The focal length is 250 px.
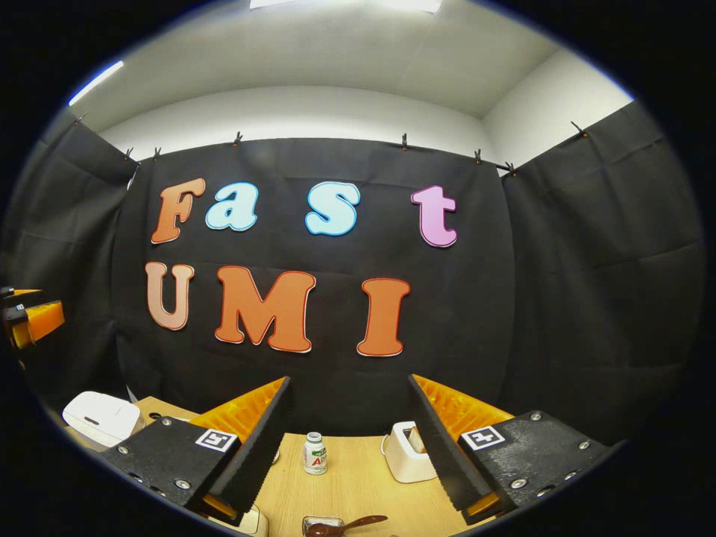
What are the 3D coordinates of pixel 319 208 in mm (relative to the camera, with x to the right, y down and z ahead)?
(-137, -246, 834)

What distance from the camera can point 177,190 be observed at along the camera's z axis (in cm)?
80.6

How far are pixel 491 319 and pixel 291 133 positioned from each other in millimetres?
1508

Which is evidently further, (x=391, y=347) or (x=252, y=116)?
(x=252, y=116)

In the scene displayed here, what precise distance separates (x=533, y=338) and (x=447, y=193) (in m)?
0.753

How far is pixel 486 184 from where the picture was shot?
3.197 feet

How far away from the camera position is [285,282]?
77.5 centimetres

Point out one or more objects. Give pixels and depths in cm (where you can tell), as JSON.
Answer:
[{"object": "rice cooker", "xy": [101, 417]}, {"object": "wooden spoon", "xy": [347, 523]}, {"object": "small white bottle", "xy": [315, 453], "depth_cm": 39.0}, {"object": "toaster", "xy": [407, 461]}]

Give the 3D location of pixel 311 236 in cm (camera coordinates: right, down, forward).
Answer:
(-16.1, -12.5, 81.4)

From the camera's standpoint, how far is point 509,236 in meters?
0.925

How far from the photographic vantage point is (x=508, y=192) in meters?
0.997

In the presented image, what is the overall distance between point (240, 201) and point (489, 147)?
5.832 feet

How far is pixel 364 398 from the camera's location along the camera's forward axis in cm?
73.0

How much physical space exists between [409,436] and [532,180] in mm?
1222

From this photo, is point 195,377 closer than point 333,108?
Yes

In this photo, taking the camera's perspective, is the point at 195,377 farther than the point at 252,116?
No

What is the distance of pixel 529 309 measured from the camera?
0.760 metres

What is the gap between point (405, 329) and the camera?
30.98 inches
